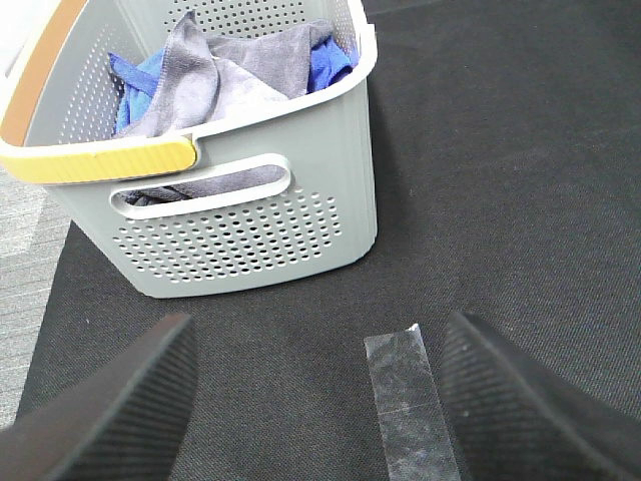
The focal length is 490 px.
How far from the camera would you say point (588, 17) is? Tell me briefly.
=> Estimated at 24.4 in.
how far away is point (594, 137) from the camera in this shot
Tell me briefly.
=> I'd say 19.4 in.
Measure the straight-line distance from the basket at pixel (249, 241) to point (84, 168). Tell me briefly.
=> Estimated: 5.1 in.
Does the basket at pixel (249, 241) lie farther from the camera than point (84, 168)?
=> Yes
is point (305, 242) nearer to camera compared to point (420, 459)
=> No
